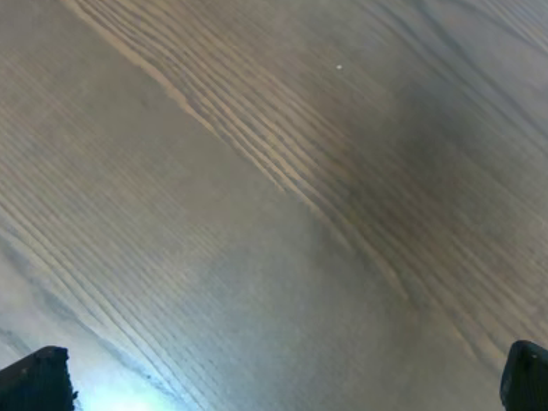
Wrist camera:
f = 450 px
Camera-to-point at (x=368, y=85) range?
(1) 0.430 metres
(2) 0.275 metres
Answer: (1) 0.430 metres
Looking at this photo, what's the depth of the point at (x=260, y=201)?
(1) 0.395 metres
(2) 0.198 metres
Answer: (1) 0.395 metres
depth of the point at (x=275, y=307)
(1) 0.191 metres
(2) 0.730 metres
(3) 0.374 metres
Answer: (3) 0.374 metres
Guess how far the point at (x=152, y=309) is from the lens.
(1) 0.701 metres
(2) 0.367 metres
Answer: (2) 0.367 metres
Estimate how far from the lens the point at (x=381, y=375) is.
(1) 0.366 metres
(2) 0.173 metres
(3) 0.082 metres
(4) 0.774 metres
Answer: (1) 0.366 metres
